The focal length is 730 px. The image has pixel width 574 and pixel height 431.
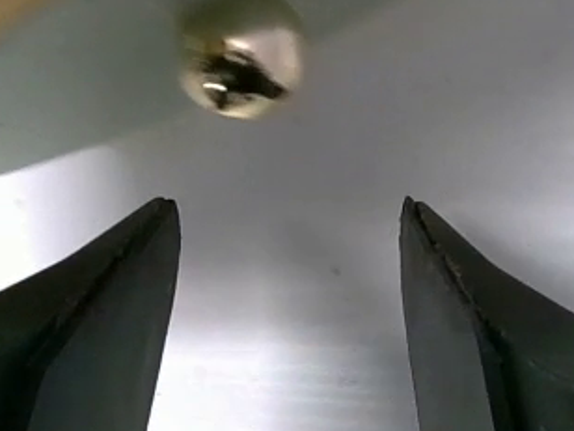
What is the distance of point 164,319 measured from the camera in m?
0.143

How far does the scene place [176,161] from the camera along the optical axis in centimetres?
20.8

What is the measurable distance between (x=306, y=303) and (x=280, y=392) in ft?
0.084

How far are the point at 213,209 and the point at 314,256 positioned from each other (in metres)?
0.033

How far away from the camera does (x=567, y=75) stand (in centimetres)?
15.4

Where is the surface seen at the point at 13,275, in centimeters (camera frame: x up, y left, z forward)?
(-1.9, 8.9, 24.4)

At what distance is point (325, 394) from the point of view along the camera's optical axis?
190mm

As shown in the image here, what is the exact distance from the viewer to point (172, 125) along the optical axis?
0.680 feet

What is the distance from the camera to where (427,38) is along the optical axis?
168 millimetres

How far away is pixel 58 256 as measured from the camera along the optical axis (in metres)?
0.234

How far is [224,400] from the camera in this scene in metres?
0.206

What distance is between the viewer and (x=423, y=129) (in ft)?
0.561

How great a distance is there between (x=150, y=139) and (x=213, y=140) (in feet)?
0.072

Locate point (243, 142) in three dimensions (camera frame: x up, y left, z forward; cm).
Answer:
(2.0, 1.2, 19.6)

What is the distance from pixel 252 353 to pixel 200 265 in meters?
0.028

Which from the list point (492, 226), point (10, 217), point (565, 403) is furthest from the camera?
point (10, 217)

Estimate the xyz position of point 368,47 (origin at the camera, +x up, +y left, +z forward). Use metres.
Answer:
(0.041, -0.020, 0.176)

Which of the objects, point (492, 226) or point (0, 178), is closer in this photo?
point (492, 226)

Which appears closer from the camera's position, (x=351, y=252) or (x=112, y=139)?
(x=351, y=252)

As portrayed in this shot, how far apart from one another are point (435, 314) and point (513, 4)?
83 mm

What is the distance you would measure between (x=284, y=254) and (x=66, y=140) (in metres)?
0.078

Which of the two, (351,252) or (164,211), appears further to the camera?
(351,252)

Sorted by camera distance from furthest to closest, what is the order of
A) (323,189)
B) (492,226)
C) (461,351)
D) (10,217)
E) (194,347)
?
(10,217) → (194,347) → (323,189) → (492,226) → (461,351)
